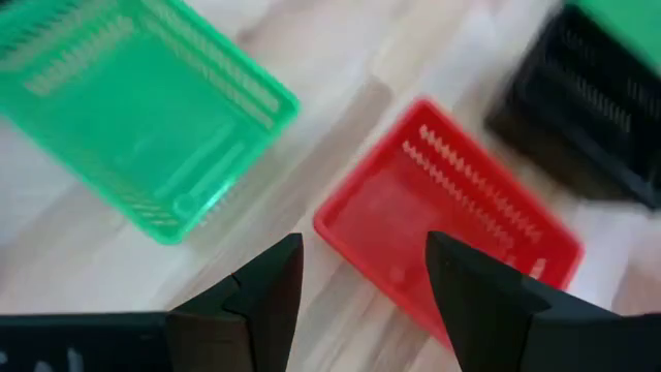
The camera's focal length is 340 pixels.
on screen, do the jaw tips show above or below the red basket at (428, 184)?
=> The jaw tips appear below the red basket at (428, 184) in the image.
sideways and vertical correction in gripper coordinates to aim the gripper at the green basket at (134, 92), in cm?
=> Go 15.4 cm left and 3.9 cm up.
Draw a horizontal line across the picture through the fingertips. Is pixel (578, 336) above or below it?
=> Pixel (578, 336) appears below the fingertips in the picture.
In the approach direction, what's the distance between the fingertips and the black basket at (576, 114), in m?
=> Something like 0.234 m.
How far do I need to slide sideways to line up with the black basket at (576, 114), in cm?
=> 22.7 cm right.
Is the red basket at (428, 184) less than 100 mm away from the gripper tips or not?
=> No.
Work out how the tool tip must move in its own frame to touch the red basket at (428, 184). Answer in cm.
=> Move 6.7 cm right, 3.4 cm down and 16.4 cm forward.
